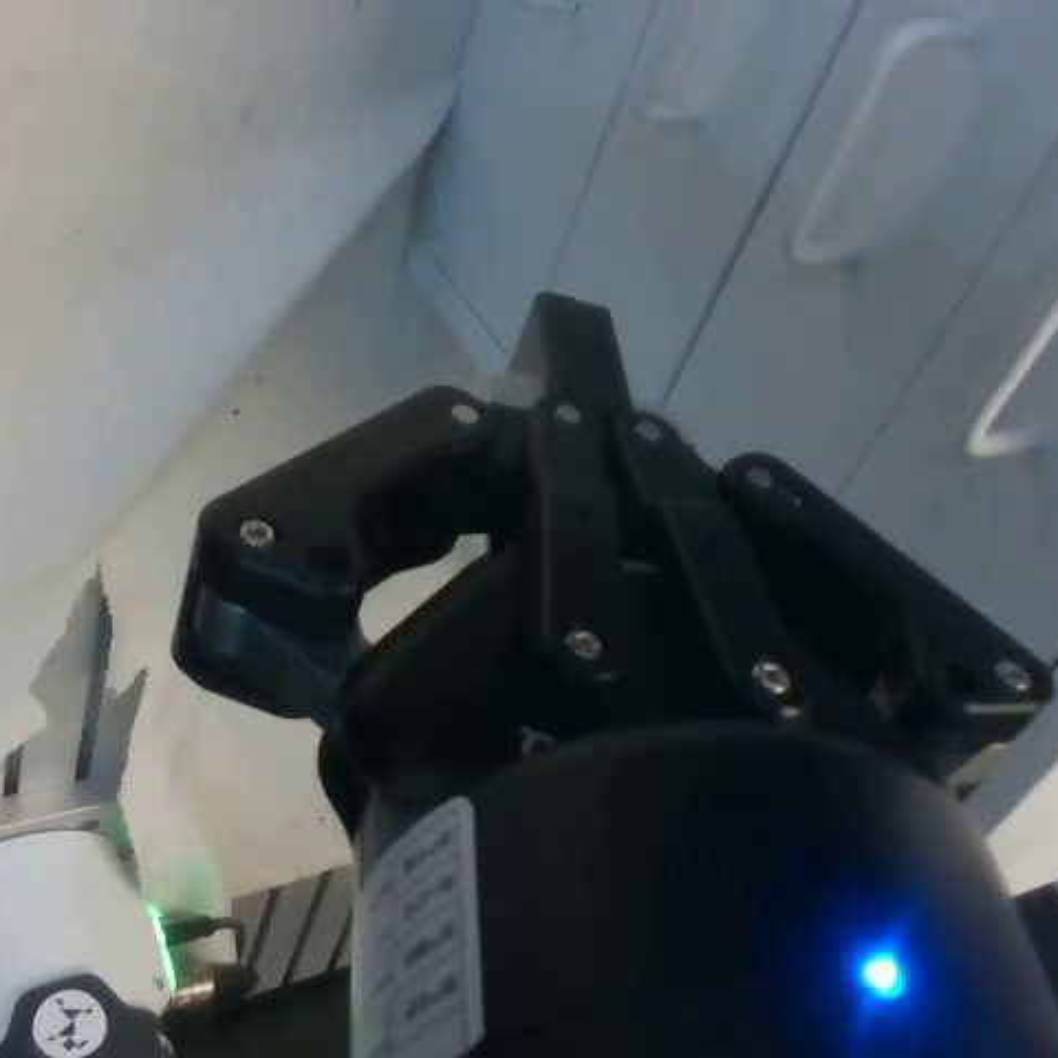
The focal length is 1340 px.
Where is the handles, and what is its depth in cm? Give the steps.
Pixel: (867, 135)
Edge pixels: (844, 125), (946, 173)
Size in the image = √((946 − 844)² + (173 − 125)²) = 113 px
Actual size ≈ 2.8 cm
Distance from the camera = focal length × actual size ÷ size in the image = 1340 × 2.8 ÷ 113 = 33.2 cm
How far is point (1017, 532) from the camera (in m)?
0.33
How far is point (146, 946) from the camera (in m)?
0.76
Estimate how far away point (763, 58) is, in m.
0.38
